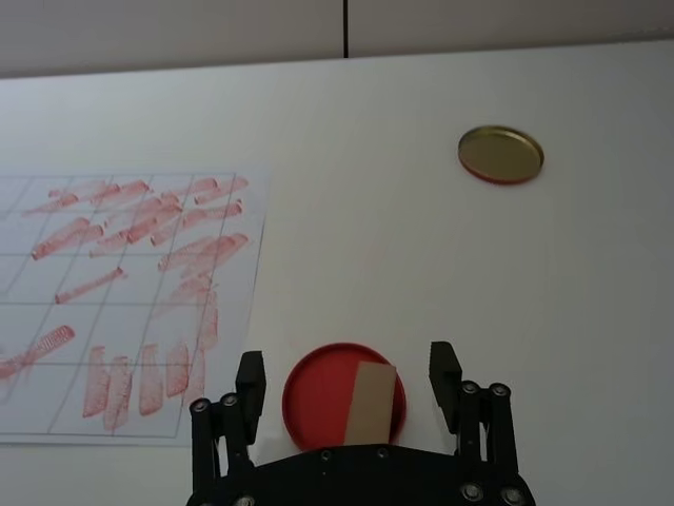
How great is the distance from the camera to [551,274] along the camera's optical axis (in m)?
0.271

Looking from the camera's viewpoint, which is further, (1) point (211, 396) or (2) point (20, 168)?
(2) point (20, 168)

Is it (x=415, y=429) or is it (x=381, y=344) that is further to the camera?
(x=381, y=344)

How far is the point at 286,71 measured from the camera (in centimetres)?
40.7

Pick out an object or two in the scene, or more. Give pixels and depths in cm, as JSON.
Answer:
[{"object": "stamp", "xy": [371, 403], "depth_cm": 18.3}, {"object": "white table", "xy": [348, 127], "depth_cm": 36.0}, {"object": "flat red disc", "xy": [317, 395], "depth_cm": 22.3}, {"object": "gold-brown round disc", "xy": [500, 155], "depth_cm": 33.4}]

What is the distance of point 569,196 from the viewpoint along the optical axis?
0.311 metres

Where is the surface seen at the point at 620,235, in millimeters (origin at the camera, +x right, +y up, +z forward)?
(201, 12, 289)

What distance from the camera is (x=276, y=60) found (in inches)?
17.09

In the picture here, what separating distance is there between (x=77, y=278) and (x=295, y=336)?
0.153 m

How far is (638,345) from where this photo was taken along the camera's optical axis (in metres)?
0.241

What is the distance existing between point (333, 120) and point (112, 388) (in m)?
0.265

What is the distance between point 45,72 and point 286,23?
0.841 ft

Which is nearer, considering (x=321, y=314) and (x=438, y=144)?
(x=321, y=314)

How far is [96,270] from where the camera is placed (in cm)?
27.7

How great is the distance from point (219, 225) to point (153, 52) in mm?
242

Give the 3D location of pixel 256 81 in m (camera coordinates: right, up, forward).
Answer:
(-0.075, 0.165, 0.398)

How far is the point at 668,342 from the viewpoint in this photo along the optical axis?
0.793ft

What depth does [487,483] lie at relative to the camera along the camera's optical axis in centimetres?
10.4
